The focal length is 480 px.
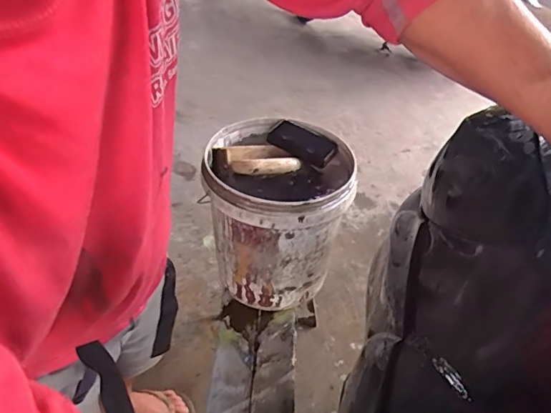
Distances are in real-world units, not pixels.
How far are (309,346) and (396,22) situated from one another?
1.371 meters

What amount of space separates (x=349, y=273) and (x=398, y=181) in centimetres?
80.1

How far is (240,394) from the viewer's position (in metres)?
0.915

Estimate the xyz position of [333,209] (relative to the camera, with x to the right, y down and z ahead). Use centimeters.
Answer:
(10.7, 0.5, 89.1)

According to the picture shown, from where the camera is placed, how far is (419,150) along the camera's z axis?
2.659m

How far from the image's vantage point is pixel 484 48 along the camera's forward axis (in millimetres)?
367

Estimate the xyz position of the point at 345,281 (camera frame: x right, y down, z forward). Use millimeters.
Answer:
(266, 282, 1808)

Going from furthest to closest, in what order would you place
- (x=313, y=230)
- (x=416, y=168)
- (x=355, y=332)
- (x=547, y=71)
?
(x=416, y=168) → (x=355, y=332) → (x=313, y=230) → (x=547, y=71)

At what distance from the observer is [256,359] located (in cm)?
97.0

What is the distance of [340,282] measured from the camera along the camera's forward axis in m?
1.809

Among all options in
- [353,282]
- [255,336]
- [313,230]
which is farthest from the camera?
[353,282]

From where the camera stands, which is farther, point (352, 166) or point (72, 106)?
point (352, 166)

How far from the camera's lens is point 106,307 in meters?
0.406

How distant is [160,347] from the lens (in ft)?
2.267

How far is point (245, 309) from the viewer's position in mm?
1078

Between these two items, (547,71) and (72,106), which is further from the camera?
(547,71)

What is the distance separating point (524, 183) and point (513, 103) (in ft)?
0.342

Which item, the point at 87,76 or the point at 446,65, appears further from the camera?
the point at 446,65

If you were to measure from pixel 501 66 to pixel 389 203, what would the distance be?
6.320ft

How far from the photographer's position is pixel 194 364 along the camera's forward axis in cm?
157.1

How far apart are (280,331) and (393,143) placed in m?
1.990

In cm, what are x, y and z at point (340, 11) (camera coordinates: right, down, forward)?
(5.6, -16.8, 41.2)

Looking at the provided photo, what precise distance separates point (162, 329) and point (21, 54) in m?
0.523
